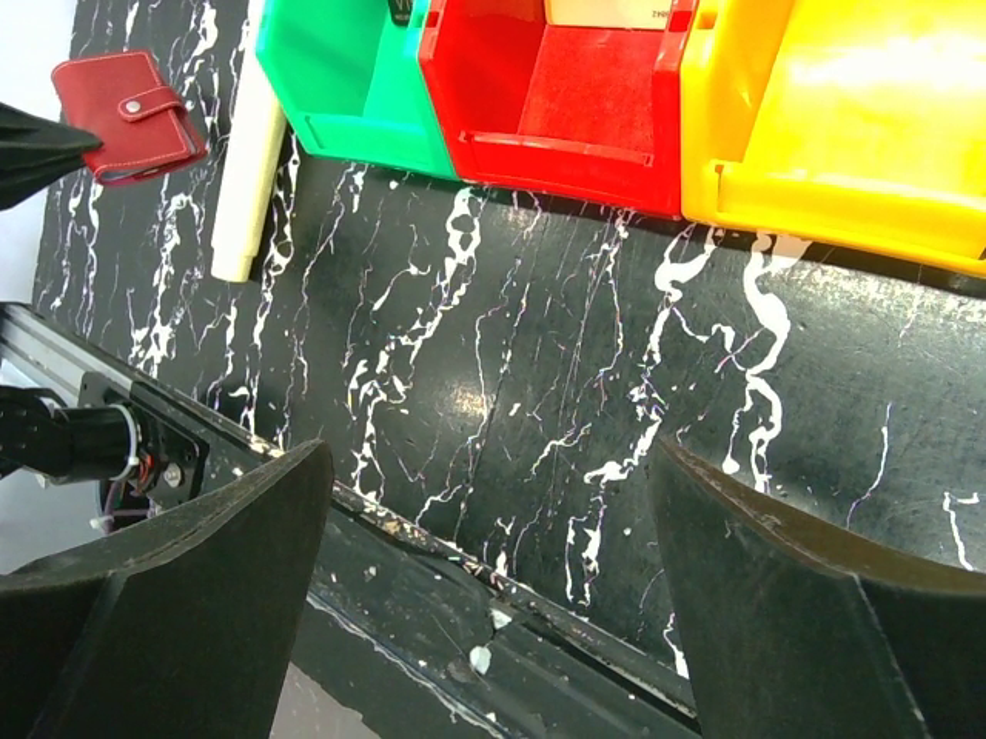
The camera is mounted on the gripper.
Would tapping the yellow bin at (834, 114) from the left move it closer to the middle of the image? Answer: No.
Which half of the frame is the worse place to drop a tool that must not touch the part of the green bin at (341, 65), right or left? Answer: Left.
